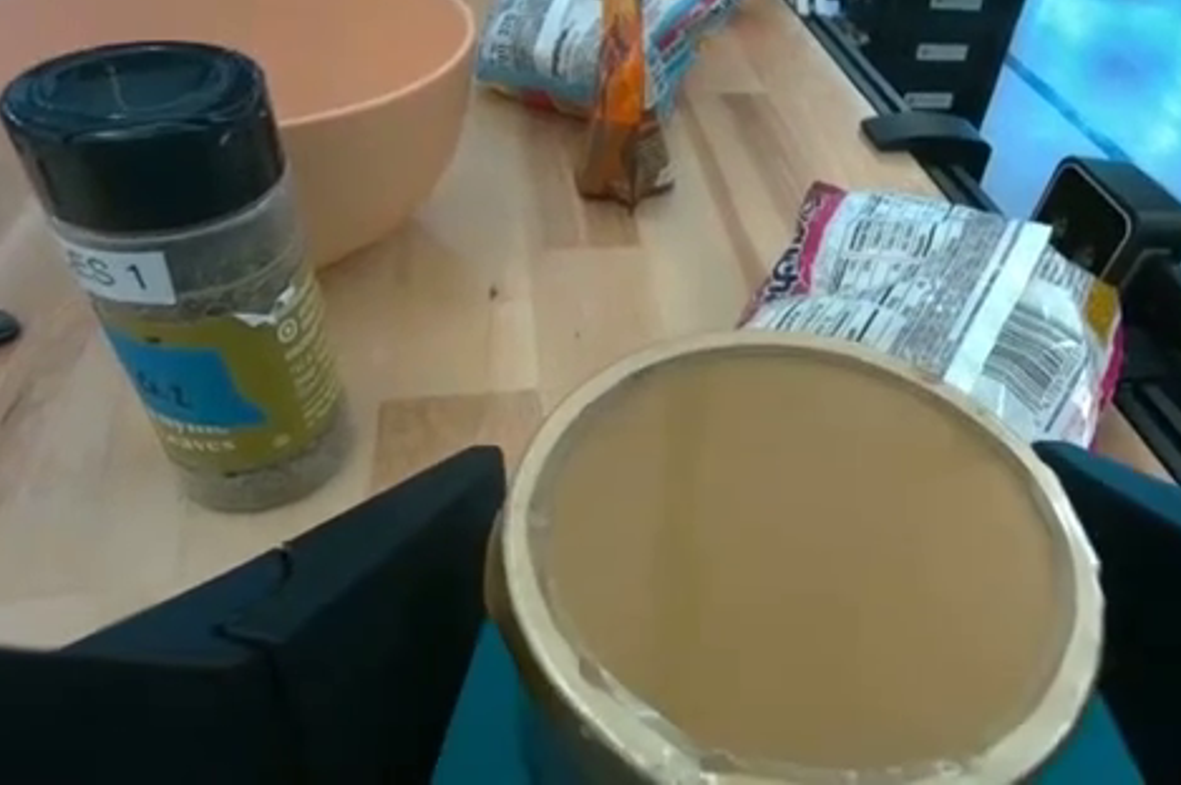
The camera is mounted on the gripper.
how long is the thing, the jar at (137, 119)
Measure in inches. approx. 4.4 inches
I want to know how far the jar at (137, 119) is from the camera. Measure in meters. approx. 0.145 meters
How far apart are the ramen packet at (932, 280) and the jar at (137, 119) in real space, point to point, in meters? approx. 0.187 meters
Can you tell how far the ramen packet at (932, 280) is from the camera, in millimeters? approx. 228 millimeters
